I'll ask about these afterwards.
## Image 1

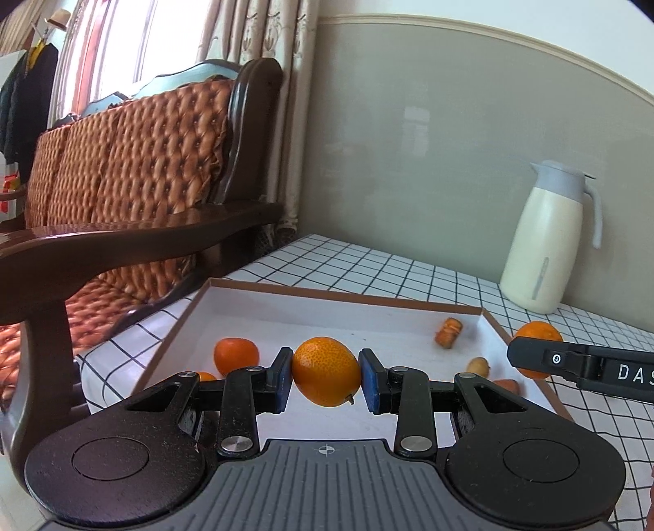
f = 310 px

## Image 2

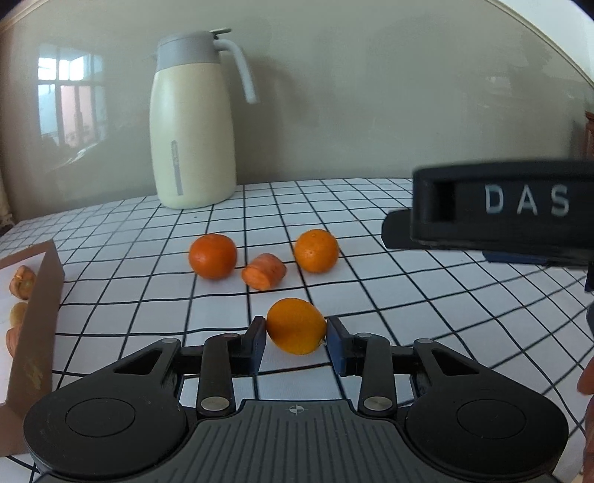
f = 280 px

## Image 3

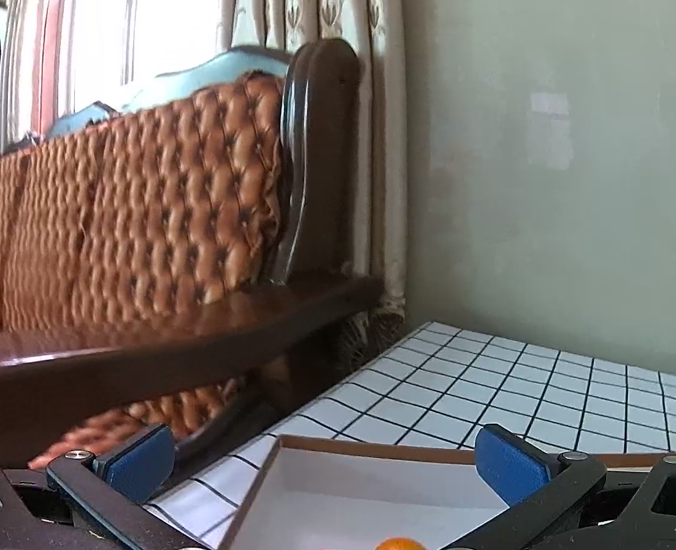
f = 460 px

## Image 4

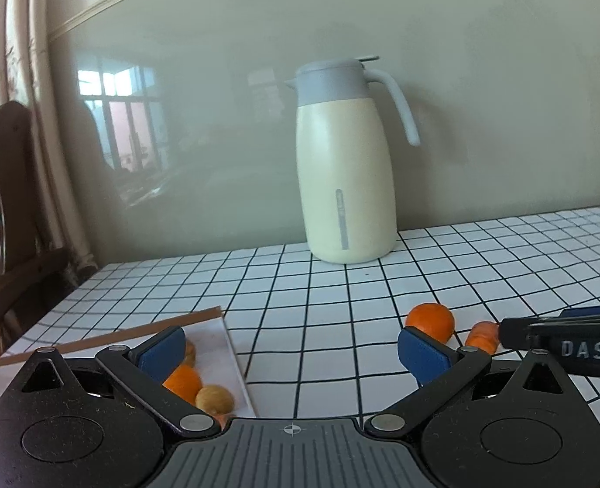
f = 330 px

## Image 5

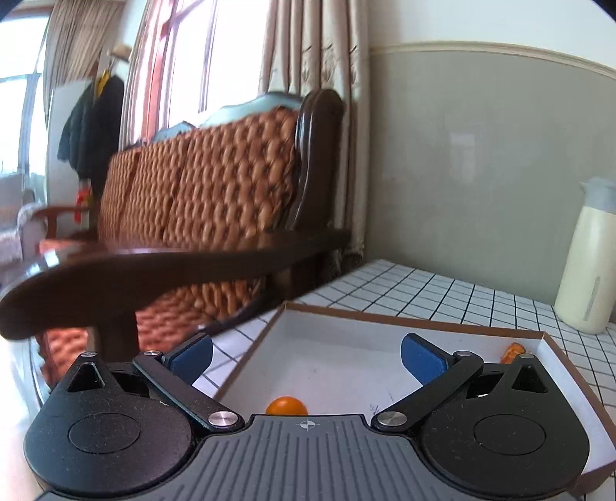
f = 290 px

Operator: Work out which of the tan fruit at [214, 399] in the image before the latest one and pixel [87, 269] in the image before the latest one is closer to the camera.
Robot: The tan fruit at [214, 399] in the image before the latest one
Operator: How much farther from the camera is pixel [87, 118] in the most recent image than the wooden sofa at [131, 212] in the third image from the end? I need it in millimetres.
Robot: 663 mm
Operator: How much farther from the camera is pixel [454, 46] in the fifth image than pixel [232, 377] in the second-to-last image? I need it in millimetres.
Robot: 210 mm
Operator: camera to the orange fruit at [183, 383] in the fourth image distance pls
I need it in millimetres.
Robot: Approx. 216 mm
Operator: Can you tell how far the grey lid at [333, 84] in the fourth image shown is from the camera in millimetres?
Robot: Approx. 367 mm
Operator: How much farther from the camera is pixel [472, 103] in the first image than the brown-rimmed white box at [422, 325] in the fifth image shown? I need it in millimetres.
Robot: 209 mm
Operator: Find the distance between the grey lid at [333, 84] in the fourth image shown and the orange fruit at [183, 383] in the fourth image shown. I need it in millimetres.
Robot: Approx. 359 mm
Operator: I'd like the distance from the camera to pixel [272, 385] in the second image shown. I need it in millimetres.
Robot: Approx. 145 mm
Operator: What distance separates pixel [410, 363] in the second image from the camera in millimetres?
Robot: Approx. 88 mm
